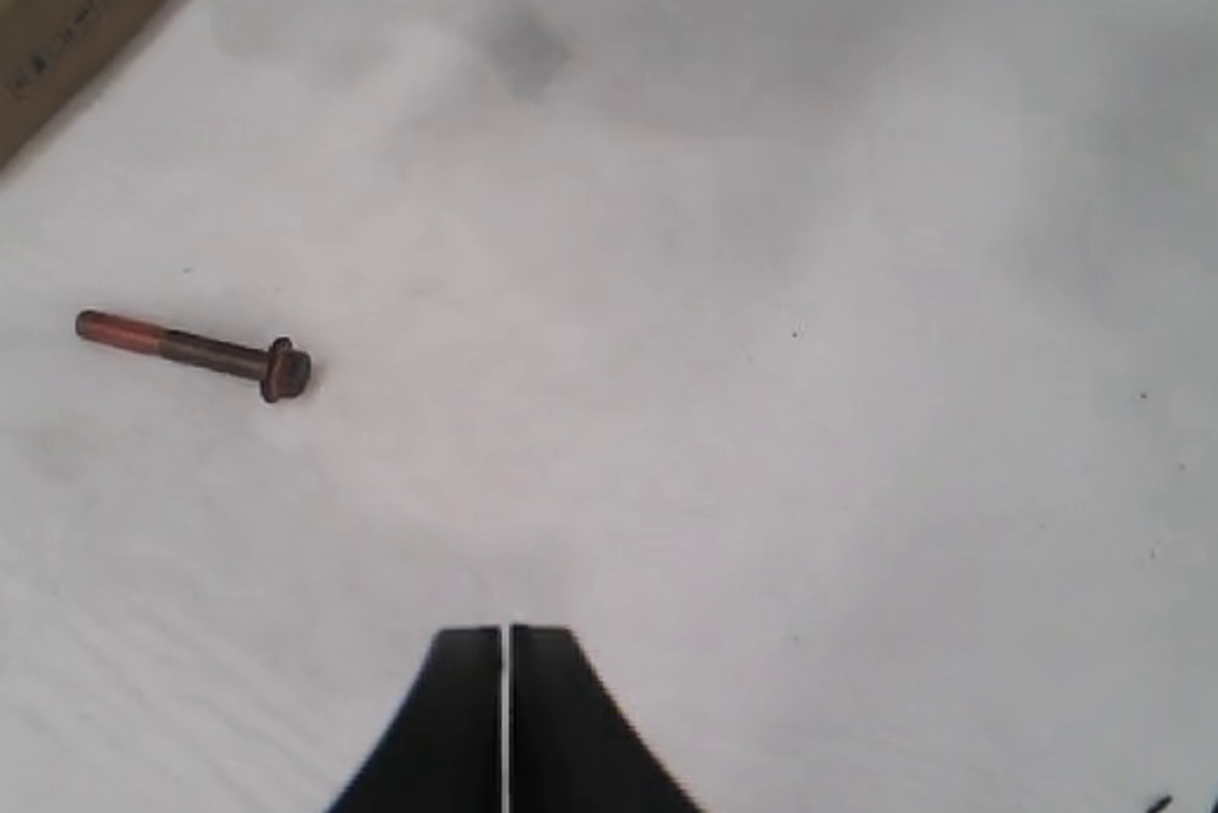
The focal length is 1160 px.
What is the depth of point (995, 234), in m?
0.390
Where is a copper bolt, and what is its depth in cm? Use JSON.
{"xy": [283, 371], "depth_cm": 35.6}
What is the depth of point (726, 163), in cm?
39.9
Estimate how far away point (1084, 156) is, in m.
0.399
